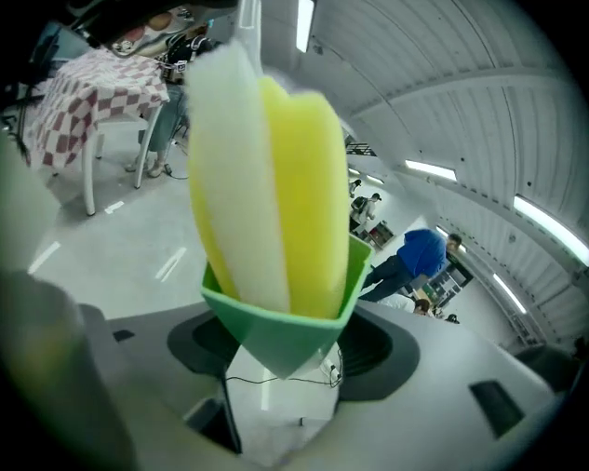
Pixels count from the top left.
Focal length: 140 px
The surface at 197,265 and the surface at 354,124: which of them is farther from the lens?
The surface at 354,124.

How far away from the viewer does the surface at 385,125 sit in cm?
221 cm.

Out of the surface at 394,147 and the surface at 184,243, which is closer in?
The surface at 184,243.

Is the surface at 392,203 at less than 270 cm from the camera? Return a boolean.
False

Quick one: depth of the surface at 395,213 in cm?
405 cm.

